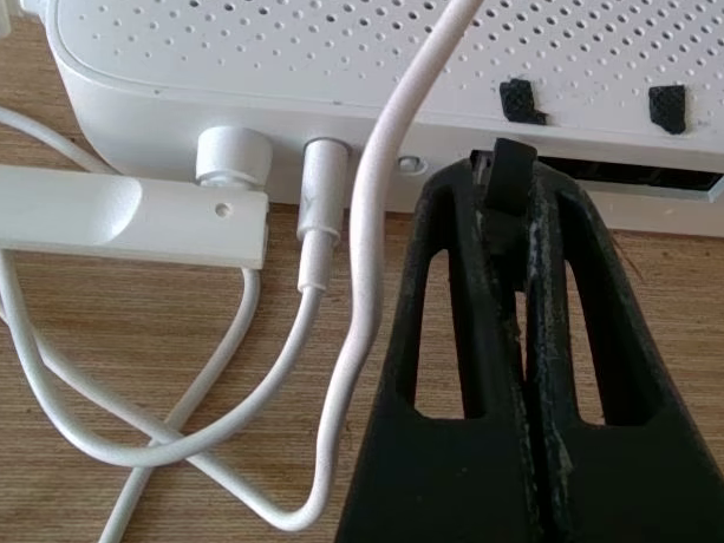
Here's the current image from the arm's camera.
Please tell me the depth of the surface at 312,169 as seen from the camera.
I'd say 13.6 centimetres.
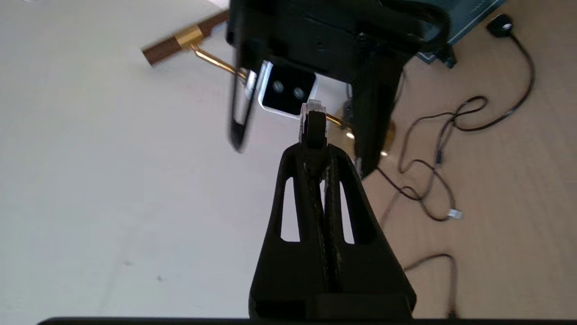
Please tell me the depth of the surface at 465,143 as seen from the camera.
I'd say 44.6 centimetres.
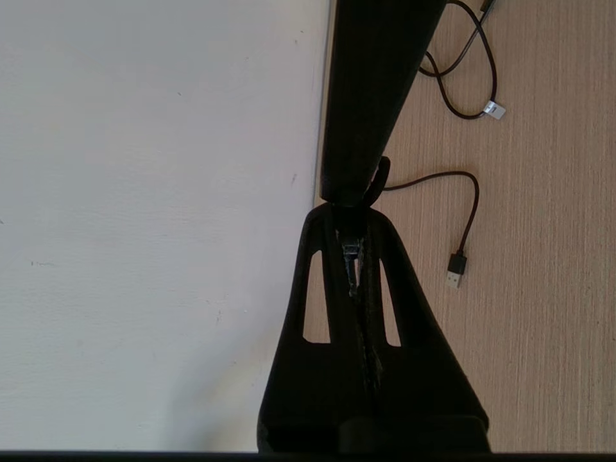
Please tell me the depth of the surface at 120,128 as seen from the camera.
I'd say 36.2 centimetres.
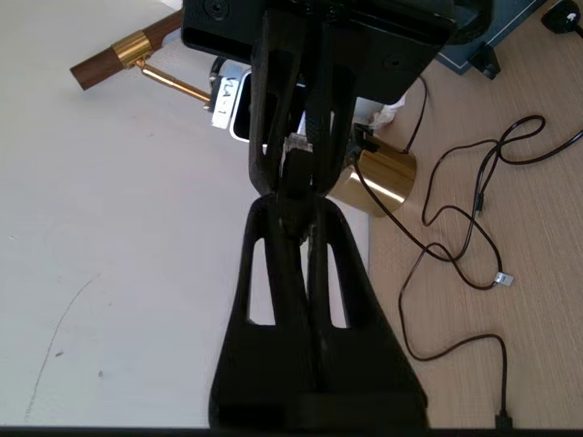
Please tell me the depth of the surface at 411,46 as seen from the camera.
I'd say 17.2 centimetres.
